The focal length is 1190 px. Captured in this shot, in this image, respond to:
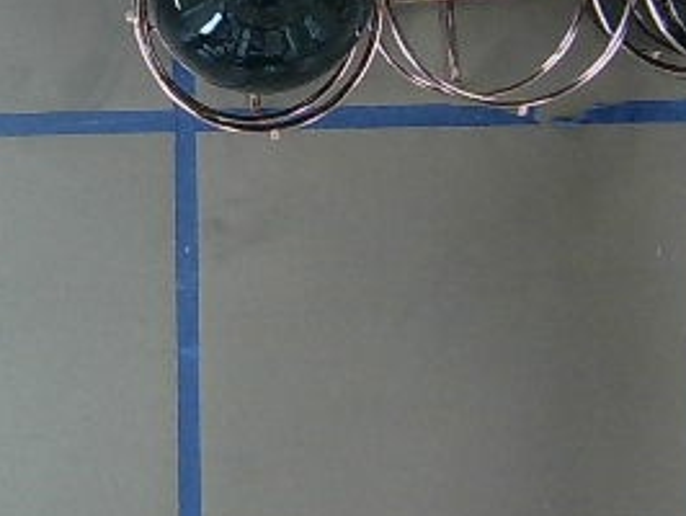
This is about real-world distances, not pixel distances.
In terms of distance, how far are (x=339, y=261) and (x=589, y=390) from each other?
0.126m

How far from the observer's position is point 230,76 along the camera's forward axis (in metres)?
0.358

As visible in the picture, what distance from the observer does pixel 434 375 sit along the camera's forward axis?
21.74 inches

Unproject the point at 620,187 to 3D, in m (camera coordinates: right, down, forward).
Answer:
(0.121, -0.032, 0.545)

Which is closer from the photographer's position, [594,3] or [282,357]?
[594,3]

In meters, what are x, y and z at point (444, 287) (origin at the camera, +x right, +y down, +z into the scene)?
(0.045, 0.013, 0.545)

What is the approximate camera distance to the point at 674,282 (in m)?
0.555

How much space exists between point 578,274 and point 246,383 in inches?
6.13

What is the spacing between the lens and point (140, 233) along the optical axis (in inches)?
20.77

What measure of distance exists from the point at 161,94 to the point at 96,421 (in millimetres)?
151

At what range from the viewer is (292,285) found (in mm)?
539

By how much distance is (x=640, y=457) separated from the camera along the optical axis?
0.568 metres

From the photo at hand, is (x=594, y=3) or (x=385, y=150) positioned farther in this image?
(x=385, y=150)

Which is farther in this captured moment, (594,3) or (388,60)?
(388,60)

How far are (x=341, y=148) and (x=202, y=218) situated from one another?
0.227ft

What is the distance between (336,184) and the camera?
1.746 feet

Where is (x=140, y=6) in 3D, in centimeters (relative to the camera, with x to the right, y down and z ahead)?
(-8.5, -10.6, 49.3)

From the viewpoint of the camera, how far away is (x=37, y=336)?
53.1 cm

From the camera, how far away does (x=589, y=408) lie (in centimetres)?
56.2

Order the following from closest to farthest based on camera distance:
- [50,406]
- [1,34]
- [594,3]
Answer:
[594,3], [1,34], [50,406]

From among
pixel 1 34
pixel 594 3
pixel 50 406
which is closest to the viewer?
pixel 594 3

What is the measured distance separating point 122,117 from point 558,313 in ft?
0.698

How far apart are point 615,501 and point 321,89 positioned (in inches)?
9.67
